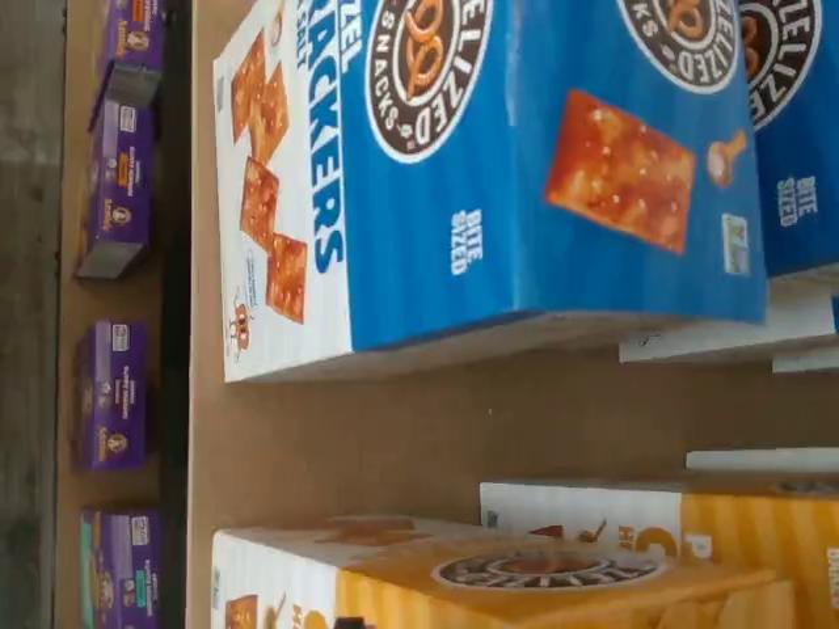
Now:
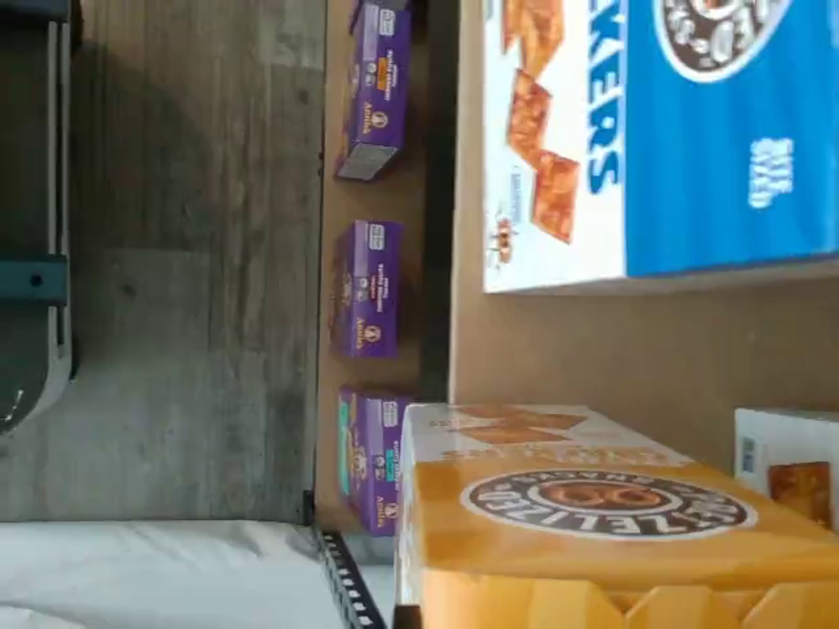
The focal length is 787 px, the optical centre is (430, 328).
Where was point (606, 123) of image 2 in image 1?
[328, 205]
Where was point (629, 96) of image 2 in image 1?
[347, 178]
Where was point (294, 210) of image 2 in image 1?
[25, 313]
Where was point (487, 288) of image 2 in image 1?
[227, 378]
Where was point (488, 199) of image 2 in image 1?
[225, 286]
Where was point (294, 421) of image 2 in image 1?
[26, 551]
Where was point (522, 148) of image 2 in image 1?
[255, 232]
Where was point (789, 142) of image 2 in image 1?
[479, 212]
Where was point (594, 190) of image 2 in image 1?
[322, 269]
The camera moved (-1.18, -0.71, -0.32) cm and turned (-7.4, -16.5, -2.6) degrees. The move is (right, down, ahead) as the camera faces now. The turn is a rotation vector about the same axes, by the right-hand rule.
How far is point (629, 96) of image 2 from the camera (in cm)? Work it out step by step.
Match in image 1: (347, 178)
Lens distortion: small
Without the rotation = (347, 178) rotated by (7.4, 16.5, 2.6) degrees = (587, 68)
Disparity in x = 587 - 629 = -42 px
Pixels from centre = 587 - 430 = 157 px
Depth = (focal length * move right - pixels from centre * move ahead) / disparity = (787 * (-1.18) - 157 * (-0.32)) / (-42) = (-928.66 - (-50.24)) / (-42) = -878.42 / (-42) = 20.9 cm
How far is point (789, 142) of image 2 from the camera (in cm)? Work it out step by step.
Match in image 1: (479, 212)
Lens distortion: small
Without the rotation = (479, 212) rotated by (7.4, 16.5, 2.6) degrees = (731, 102)
Disparity in x = 731 - 789 = -58 px
Pixels from centre = 731 - 430 = 301 px
Depth = (focal length * move right - pixels from centre * move ahead) / disparity = (787 * (-1.18) - 301 * (-0.32)) / (-58) = (-928.66 - (-96.32)) / (-58) = -832.34 / (-58) = 14.4 cm
